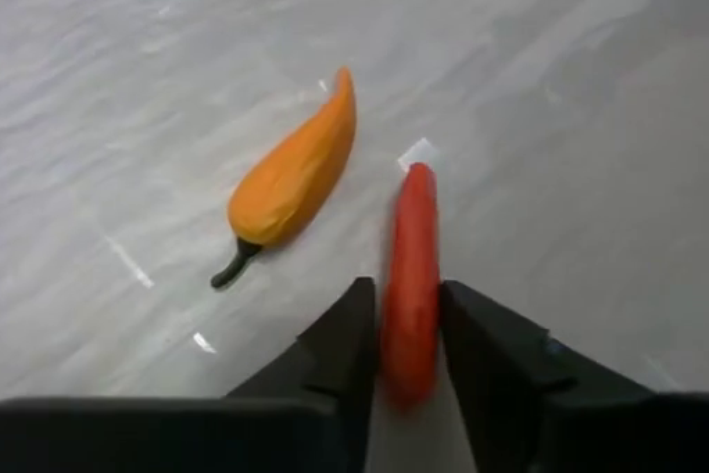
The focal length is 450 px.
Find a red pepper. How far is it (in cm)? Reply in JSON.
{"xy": [409, 322], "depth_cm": 8.9}
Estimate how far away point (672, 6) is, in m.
0.149
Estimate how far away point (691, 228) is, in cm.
12.5
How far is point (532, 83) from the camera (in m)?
0.129
